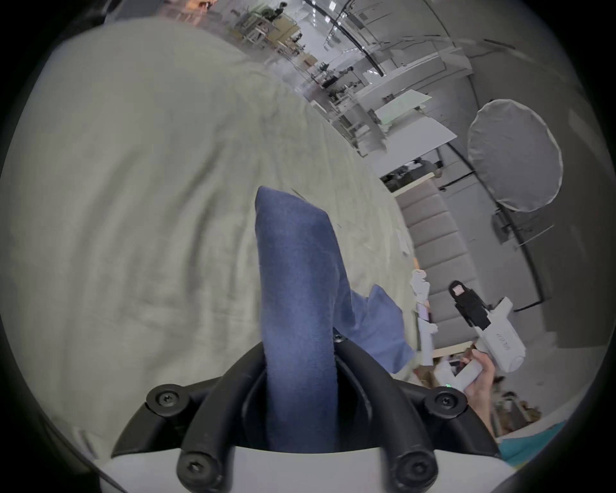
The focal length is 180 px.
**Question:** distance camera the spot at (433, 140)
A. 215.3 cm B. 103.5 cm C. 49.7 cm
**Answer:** A

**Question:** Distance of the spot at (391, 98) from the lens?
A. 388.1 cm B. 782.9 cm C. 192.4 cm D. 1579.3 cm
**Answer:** A

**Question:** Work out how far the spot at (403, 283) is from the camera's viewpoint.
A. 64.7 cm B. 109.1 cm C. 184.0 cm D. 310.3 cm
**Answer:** A

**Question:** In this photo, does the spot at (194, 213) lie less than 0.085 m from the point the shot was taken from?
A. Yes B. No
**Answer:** B

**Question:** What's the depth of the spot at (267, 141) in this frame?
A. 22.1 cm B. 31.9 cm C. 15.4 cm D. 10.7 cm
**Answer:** B

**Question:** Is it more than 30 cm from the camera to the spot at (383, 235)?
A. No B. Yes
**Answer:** B

